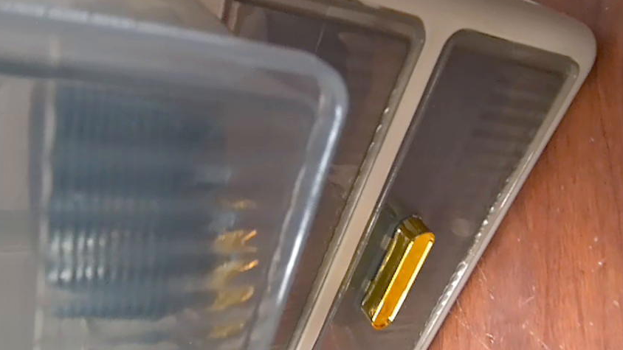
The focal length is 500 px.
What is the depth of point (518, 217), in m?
0.217
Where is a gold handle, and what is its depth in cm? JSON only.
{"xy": [411, 241], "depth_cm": 19.1}
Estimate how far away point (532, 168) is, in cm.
21.1
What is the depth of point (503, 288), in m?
0.223
